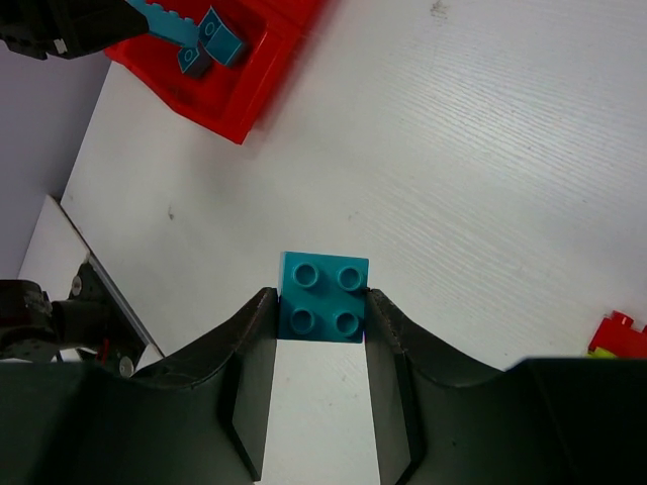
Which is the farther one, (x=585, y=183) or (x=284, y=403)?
(x=284, y=403)

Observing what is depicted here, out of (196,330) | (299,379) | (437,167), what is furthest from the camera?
(196,330)

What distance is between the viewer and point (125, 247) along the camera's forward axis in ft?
1.750

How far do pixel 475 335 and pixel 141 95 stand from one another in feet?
1.709

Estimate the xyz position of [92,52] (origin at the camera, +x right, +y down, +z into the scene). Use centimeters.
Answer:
(-17.6, -14.6, 30.4)

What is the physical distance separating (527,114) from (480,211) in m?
0.071

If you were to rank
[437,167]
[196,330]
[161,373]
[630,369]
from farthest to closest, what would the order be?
[196,330]
[437,167]
[161,373]
[630,369]

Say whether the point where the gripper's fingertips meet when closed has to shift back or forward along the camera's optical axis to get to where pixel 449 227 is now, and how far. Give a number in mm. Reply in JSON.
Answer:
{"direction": "forward", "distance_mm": 139}

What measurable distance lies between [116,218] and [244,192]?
0.250m

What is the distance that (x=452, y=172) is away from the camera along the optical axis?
0.290 meters

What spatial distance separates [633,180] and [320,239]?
22.2cm

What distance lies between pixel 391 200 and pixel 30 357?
439mm

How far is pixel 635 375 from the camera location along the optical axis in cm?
3.3

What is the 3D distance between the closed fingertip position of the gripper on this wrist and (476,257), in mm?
167

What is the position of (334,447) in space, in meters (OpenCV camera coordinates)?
(0.012, 0.170, 0.325)

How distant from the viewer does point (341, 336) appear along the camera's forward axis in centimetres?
14.5

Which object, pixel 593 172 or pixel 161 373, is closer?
pixel 161 373

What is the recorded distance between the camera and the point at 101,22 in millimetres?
303

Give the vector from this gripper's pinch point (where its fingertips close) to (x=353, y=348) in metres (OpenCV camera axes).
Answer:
(0.027, 0.066, 0.175)

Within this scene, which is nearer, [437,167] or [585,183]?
[585,183]

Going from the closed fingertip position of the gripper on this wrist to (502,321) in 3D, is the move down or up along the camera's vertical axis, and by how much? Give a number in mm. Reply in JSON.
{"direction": "down", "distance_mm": 33}

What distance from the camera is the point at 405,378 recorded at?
7.1 cm

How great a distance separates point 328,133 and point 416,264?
0.143 metres

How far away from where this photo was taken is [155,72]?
443 mm

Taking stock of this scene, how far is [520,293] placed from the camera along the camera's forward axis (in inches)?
10.15

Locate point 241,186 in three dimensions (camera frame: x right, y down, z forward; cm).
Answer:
(-8.2, -5.7, 41.5)

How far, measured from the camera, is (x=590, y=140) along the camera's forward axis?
243 mm
